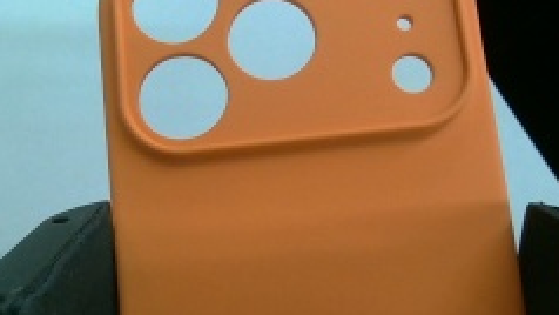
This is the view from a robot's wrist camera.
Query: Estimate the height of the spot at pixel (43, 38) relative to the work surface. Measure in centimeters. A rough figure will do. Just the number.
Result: 0
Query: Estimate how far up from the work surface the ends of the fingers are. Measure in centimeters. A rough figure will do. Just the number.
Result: 9
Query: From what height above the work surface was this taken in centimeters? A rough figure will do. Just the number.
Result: 17
